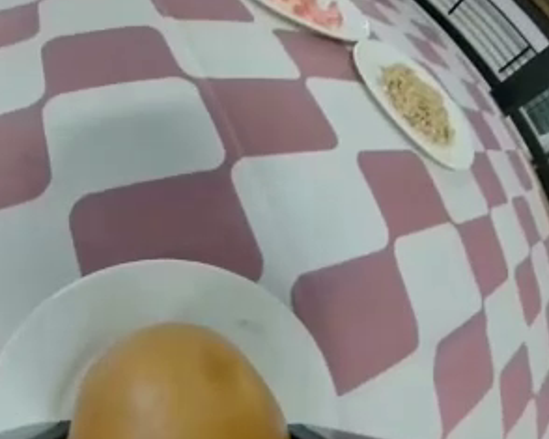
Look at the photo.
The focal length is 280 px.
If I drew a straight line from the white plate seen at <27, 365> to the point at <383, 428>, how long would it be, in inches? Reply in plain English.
A straight line from the white plate seen at <27, 365> to the point at <383, 428> would be 7.0 in long.
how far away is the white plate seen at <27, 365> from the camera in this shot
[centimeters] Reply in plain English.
The white plate seen at <27, 365> lies at roughly 6.7 cm from the camera.
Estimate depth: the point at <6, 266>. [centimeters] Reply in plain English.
The distance between the lens and the point at <6, 266> is 8.4 cm.
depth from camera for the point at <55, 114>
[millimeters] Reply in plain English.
The distance between the lens and the point at <55, 114> is 127 mm.
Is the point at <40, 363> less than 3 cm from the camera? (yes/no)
No.
